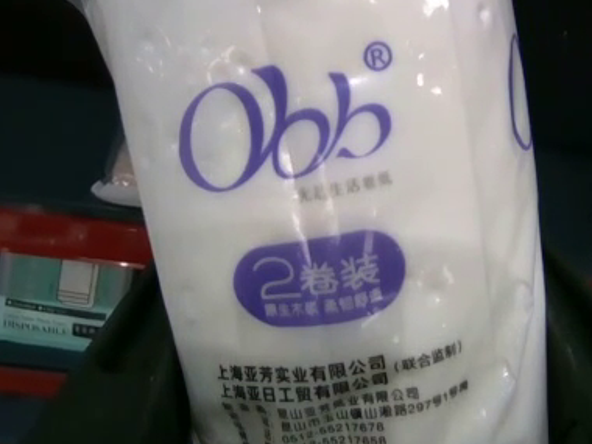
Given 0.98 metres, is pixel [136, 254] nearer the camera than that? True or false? True
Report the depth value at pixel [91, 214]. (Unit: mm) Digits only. 384
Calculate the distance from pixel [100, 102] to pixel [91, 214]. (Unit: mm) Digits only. 124
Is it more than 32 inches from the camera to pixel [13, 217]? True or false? False
